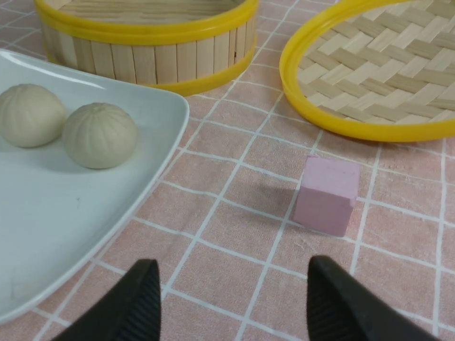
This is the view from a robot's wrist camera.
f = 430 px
Q1. need width of the pink cube
Give it in inches. Number only.
A1. 1.3

Q2. Which is closer to the camera if you compare the steamer basket at (173, 45) and the pink cube?
A2. pink cube

Q3. what is distance between the steamer basket at (173, 45) and the pink cube at (327, 197)
Give it in inches. Number only.
A3. 7.6

